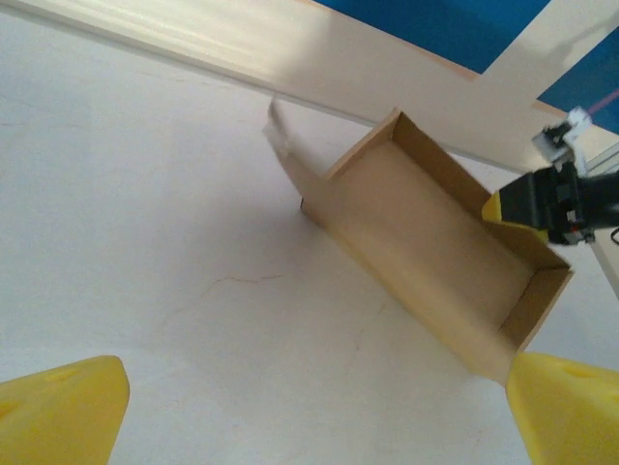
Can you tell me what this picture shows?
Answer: A robot's or hand-held gripper's yellow fingers frame a view of an open, empty box on a pale surface, with another dark and yellow gripper reaching in from the right.
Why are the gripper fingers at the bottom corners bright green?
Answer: They aren't green; they're yellow.
distance from camera to the box seen at [435, 252]?
Answer: 46.4 centimetres
Tell me the distance from the viewpoint to point [216, 335].
Answer: 34.0 centimetres
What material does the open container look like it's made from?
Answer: It looks like brown cardboard.
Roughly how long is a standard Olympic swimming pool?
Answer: 50 metres
Find the depth of point [176, 245].
Answer: 36.7 centimetres
